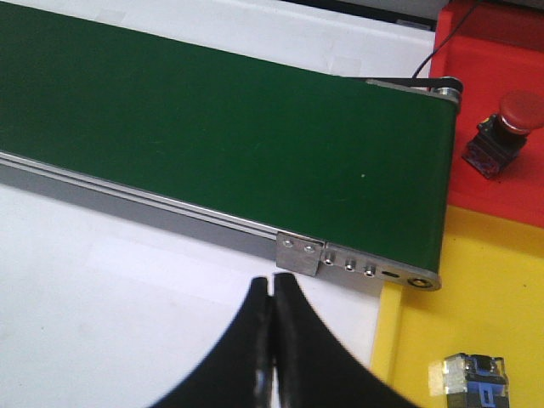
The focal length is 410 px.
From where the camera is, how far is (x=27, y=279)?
348 millimetres

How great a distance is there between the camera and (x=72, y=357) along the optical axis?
320 millimetres

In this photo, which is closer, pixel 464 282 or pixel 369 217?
pixel 369 217

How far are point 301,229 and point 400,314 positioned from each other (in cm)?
11.2

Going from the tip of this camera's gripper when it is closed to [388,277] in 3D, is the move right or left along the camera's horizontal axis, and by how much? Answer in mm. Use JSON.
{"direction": "right", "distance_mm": 78}

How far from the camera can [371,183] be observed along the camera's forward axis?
1.000 ft

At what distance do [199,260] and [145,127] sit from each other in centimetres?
11.9

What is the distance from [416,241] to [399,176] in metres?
0.051

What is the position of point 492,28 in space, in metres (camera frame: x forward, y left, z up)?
(0.447, -0.232, 0.178)

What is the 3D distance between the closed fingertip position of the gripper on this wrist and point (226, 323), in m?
0.228

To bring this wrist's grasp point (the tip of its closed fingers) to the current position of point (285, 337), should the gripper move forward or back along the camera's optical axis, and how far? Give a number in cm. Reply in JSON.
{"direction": "back", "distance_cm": 3.4}

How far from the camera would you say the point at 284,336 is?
0.084 m

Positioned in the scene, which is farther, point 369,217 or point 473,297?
point 473,297

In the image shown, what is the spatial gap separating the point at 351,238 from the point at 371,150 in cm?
7.4

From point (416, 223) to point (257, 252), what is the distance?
13.6 cm

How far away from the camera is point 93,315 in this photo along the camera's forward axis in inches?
13.17

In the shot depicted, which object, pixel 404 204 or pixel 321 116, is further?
pixel 321 116

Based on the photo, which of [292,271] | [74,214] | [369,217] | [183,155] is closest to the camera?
[369,217]

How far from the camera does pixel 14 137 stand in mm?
329

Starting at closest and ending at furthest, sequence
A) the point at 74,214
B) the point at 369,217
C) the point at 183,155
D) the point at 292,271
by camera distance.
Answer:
the point at 369,217
the point at 183,155
the point at 292,271
the point at 74,214

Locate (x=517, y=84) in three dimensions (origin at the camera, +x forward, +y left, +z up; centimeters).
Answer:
(43.3, -25.0, 11.4)

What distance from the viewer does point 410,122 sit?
0.328 meters

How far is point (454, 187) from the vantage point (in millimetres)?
379

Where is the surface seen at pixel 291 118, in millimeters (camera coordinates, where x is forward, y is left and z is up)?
(332, -13, 61)

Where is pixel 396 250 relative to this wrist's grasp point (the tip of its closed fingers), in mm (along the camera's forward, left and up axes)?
(163, -81, -5)

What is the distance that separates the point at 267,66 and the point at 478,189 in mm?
217

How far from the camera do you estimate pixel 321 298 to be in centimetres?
33.7
